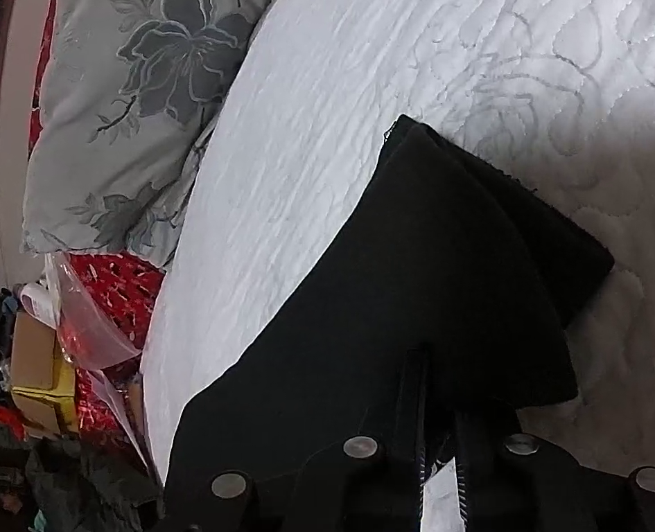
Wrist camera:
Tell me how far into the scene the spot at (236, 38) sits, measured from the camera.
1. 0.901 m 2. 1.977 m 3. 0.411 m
3
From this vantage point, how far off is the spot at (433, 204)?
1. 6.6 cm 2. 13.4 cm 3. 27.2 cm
2
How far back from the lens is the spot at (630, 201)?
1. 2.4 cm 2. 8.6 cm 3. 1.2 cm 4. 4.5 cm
2
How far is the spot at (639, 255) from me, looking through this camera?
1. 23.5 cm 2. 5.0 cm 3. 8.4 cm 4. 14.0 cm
3
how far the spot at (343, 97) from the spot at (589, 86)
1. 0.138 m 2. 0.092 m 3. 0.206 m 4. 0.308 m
1
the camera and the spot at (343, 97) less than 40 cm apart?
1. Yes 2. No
1
